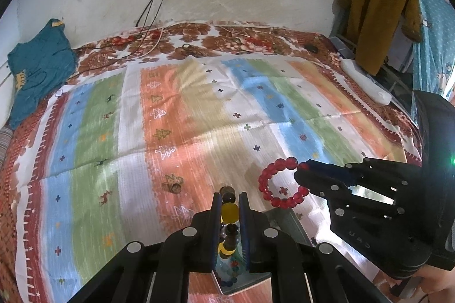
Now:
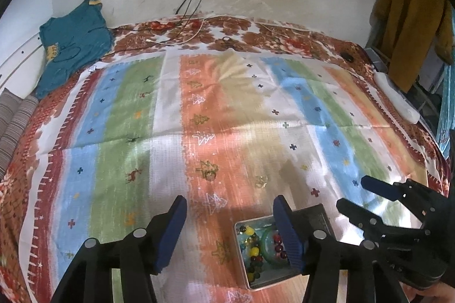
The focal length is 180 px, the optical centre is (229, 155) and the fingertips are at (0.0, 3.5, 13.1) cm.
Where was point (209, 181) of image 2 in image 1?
[175, 194]
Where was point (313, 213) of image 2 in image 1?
[281, 213]
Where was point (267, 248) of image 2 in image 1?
[240, 252]
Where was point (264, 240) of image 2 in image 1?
[237, 245]
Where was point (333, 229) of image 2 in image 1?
[304, 226]
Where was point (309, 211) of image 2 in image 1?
[277, 211]
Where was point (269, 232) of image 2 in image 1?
[240, 237]
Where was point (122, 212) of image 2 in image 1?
[100, 235]
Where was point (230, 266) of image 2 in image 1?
[207, 273]
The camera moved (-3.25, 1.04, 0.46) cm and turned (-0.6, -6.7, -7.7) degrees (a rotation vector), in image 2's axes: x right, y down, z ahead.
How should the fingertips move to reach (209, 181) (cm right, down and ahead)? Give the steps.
In image 1: (175, 194)
Lens distortion: too large to triangulate
Depth ≈ 30.8 cm
Right of the camera ≈ -3.6 cm
Down from the camera ≈ 4.5 cm
From the fingertips = (right, down, depth) − fingertips = (-3.6, 4.5, 30.8) − (0.0, 3.5, 13.1) = (-3.6, 1.0, 17.7) cm
If I closed now, would that point be between the fingertips? no
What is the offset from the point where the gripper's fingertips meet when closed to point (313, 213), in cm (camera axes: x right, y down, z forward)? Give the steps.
In image 1: (281, 213)
Lens distortion: too large to triangulate
Depth ≈ 24.7 cm
Right of the camera ≈ 13.0 cm
Down from the camera ≈ 9.0 cm
From the fingertips = (right, down, depth) − fingertips = (13.0, 9.0, 24.7) − (0.0, 3.5, 13.1) = (13.0, 5.5, 11.6) cm
If I closed now, would that point be between the fingertips? no
